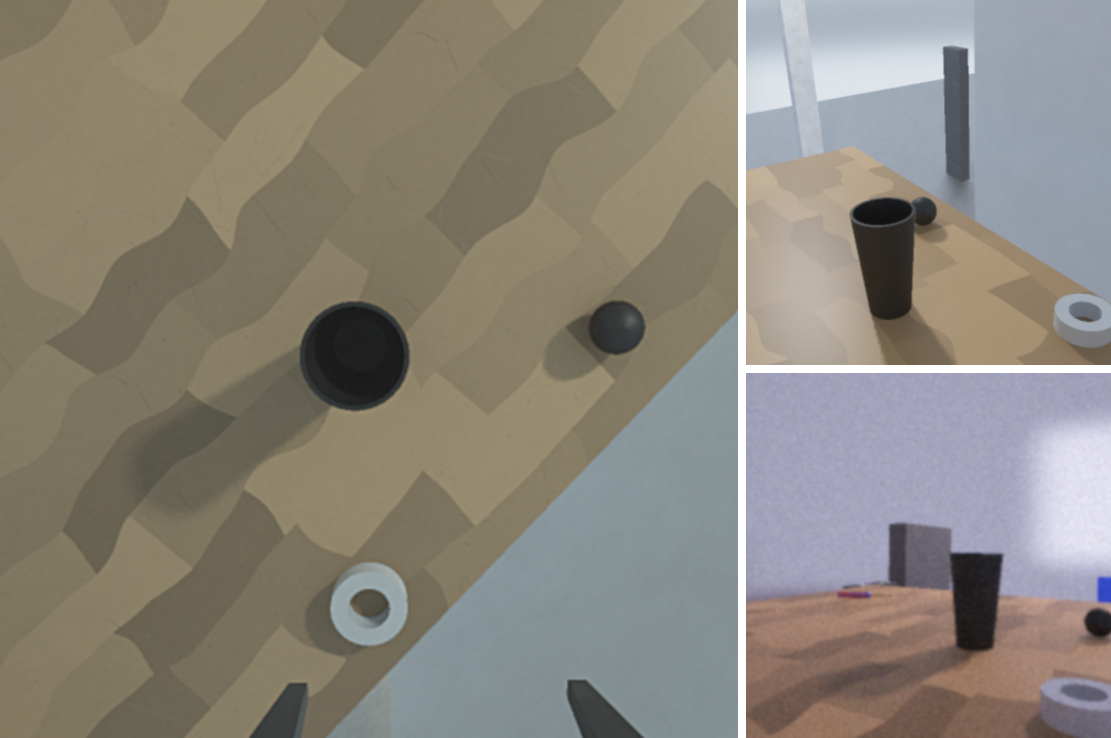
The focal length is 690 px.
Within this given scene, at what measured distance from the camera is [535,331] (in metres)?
0.519

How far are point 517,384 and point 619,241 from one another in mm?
132

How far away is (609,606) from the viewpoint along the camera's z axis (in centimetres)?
94.8

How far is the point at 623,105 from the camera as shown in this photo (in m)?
0.502

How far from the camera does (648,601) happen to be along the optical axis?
88.6 cm

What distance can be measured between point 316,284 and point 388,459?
5.61 inches

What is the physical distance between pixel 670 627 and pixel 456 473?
47.1 cm

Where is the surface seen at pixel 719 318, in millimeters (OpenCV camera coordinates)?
(266, -38, 516)

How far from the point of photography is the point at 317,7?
501mm

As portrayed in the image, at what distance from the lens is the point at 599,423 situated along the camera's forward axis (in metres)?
0.525

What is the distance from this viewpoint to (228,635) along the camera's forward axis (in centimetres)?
54.7

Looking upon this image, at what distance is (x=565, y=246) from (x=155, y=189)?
0.997 ft

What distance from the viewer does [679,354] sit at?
519mm

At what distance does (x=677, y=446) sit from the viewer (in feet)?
3.684

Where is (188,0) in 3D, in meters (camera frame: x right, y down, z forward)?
(-0.127, -0.261, 0.502)

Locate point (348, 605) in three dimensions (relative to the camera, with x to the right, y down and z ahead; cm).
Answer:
(-1.5, 17.9, 52.3)
